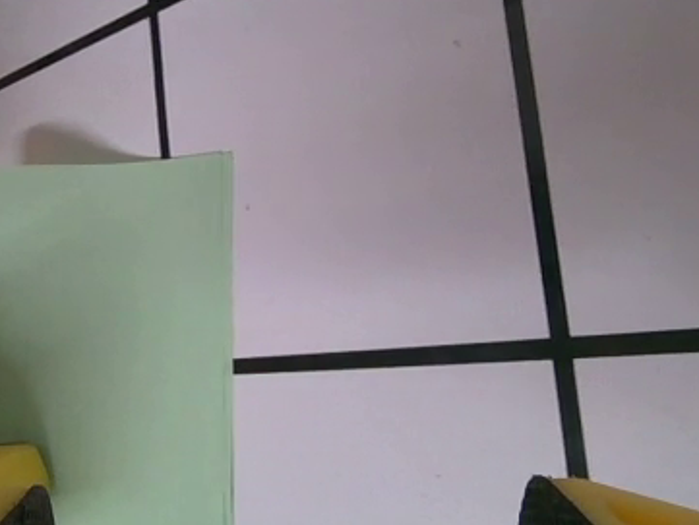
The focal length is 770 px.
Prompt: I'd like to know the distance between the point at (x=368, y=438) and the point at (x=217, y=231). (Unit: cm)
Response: 6.5 cm

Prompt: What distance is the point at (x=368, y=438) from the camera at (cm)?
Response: 16.9 cm

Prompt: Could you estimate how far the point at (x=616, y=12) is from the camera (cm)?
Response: 14.0 cm

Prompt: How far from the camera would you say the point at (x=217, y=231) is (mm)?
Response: 193 mm

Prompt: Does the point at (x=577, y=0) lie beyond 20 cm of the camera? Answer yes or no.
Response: No

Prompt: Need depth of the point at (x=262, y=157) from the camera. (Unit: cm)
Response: 18.5 cm

